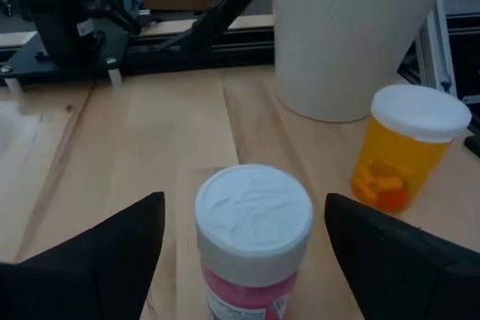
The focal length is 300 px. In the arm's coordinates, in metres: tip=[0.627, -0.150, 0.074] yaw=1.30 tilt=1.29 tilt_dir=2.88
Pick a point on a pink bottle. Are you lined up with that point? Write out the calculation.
Pink bottle: at (251, 233)
Spot straight below the gripper: (251, 209)
Offset right in the image ≈ -0.002 m
Offset up in the image ≈ -0.019 m
Image right, in the arm's axes = (cos(yaw), sin(yaw)) = (cos(1.30), sin(1.30)) = (0.267, 0.964)
Image up, in the arm's axes = (-sin(yaw), cos(yaw)) = (-0.964, 0.267)
Move = offset right × image right + offset up × image up = -0.002 × (0.267, 0.964) + (-0.019) × (-0.964, 0.267) = (0.018, -0.007) m
New position = tip + move = (0.627, -0.150) + (0.018, -0.007) = (0.645, -0.157) m
Distance to move = √(0.018² + (-0.007)²) = 0.019 m
Lined up (within 0.02 m)? 0.019 < 0.02, so yes
